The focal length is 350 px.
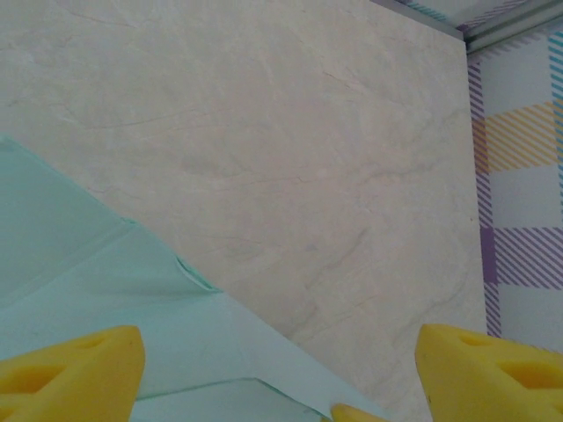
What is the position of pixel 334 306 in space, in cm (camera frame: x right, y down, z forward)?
(5.4, 8.7, 32.0)

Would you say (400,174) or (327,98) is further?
(400,174)

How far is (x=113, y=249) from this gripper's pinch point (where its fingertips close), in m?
0.148

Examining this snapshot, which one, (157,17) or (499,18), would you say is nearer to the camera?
(157,17)

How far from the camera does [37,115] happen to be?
19.5 centimetres

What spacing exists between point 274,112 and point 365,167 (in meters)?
0.119

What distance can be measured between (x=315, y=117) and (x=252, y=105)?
0.218 feet

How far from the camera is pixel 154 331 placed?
19.9cm

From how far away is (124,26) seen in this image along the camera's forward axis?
224 mm

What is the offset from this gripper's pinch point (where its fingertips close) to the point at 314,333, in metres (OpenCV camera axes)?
(0.033, 0.072, 0.211)

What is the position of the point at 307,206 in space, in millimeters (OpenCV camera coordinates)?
(27, -5, 306)

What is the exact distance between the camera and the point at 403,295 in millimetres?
379

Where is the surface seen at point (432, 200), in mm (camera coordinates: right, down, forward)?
(190, -15, 420)

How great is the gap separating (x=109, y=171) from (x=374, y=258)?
10.15 inches

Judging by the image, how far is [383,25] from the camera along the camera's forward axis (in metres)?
0.381

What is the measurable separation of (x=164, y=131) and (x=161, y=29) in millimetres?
72

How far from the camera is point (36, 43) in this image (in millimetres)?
196

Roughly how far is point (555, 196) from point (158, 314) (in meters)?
0.529

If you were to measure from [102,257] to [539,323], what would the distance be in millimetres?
576

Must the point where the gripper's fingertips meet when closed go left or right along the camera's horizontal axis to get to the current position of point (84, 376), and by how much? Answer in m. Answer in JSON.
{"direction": "left", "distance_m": 0.038}

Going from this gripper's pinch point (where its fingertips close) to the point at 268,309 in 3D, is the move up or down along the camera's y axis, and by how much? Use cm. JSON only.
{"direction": "down", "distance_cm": 4.4}

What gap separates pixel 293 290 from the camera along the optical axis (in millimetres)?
293

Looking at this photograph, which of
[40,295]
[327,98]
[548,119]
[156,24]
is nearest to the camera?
[40,295]

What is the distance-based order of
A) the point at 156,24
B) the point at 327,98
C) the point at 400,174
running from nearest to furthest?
the point at 156,24 < the point at 327,98 < the point at 400,174

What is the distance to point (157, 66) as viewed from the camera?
23.5 centimetres

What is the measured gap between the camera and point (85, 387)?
0.067 metres

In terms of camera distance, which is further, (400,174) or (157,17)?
(400,174)
